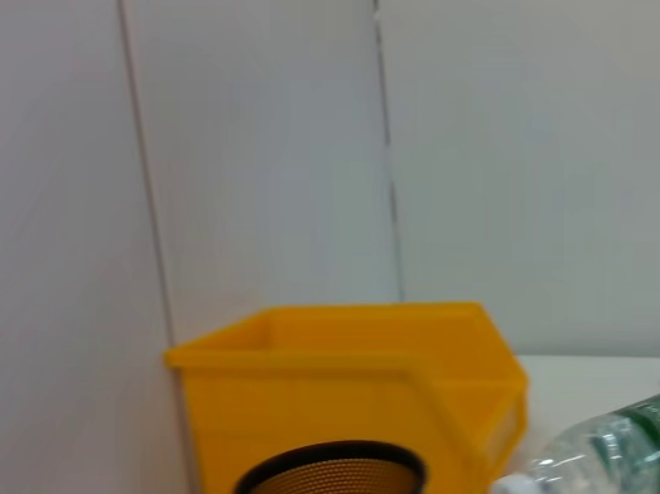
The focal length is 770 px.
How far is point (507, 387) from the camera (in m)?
0.564
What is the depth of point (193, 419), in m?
0.539
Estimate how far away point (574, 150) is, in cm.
80.9
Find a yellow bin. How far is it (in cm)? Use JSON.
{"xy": [353, 379], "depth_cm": 47.6}
